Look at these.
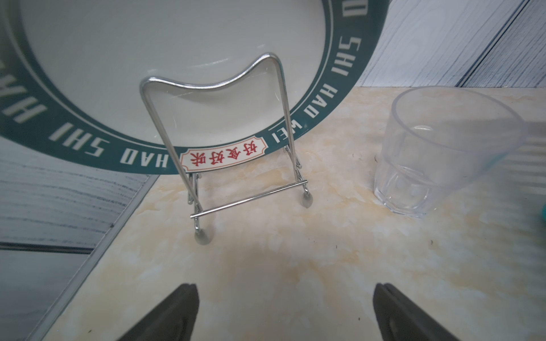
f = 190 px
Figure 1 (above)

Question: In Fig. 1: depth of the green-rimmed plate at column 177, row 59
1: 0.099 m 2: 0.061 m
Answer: 1

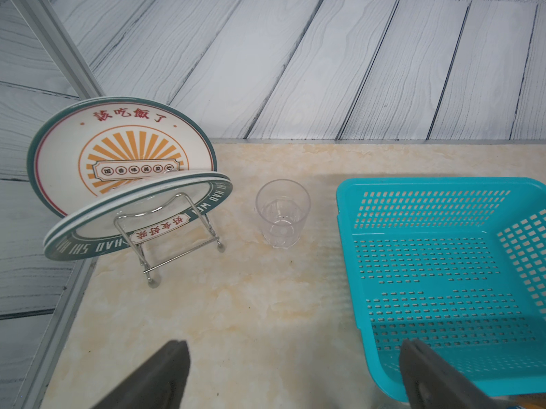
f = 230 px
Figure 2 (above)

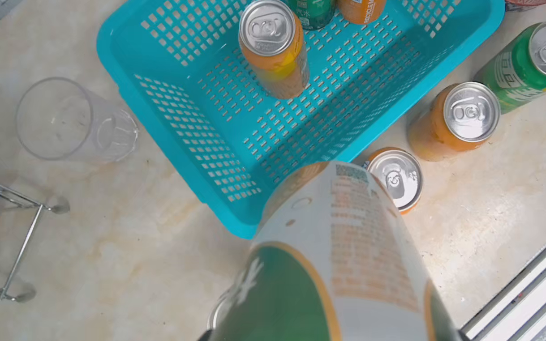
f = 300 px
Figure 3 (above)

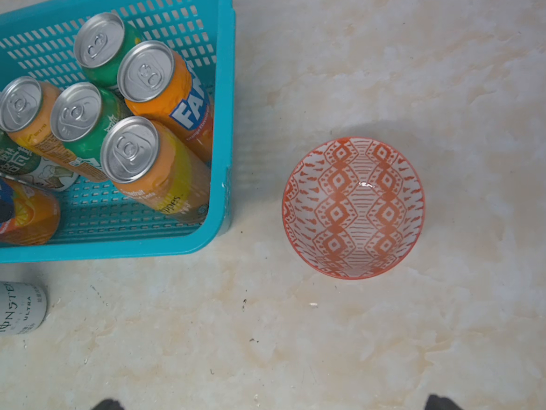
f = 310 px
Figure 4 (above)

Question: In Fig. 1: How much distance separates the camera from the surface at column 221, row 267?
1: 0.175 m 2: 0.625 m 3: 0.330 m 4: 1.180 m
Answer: 1

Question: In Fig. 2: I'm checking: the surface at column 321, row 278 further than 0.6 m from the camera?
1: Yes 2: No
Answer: 2

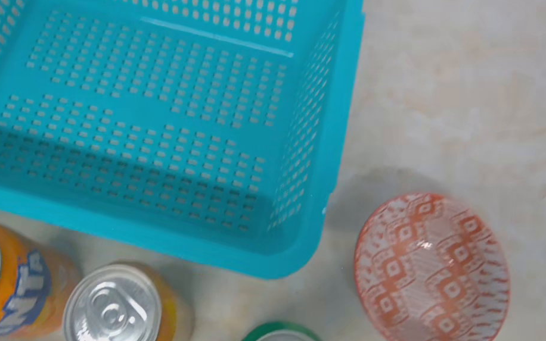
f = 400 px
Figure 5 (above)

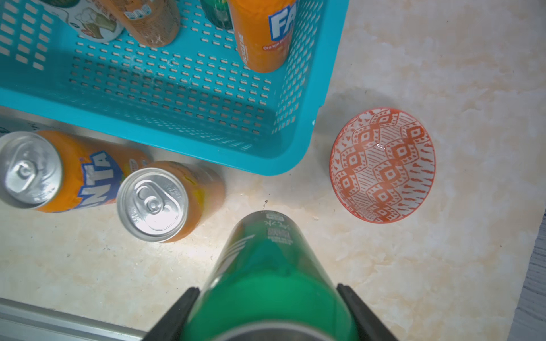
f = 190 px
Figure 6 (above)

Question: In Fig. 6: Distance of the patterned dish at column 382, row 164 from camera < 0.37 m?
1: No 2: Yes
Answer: 2

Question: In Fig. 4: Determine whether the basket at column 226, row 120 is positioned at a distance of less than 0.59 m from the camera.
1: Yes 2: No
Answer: 1

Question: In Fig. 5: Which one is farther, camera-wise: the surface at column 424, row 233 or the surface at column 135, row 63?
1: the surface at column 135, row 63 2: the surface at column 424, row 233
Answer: 1

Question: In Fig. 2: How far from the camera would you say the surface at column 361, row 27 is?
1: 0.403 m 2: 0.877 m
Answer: 1

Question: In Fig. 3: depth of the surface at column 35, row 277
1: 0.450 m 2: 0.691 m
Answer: 1

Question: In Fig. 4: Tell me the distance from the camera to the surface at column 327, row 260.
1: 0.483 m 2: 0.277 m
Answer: 2

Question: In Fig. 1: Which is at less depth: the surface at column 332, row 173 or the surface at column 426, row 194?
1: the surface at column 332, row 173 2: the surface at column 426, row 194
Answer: 2

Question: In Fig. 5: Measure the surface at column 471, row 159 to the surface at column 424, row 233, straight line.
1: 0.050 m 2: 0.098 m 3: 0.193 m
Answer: 2

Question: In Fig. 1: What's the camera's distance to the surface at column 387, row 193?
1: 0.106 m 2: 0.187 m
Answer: 2

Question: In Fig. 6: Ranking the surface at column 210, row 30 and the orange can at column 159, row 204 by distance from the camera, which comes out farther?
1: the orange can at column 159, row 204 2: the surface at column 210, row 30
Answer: 2

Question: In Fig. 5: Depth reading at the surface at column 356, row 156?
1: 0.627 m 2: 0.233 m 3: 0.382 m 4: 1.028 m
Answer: 3

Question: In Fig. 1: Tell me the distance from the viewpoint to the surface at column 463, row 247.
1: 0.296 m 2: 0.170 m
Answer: 2

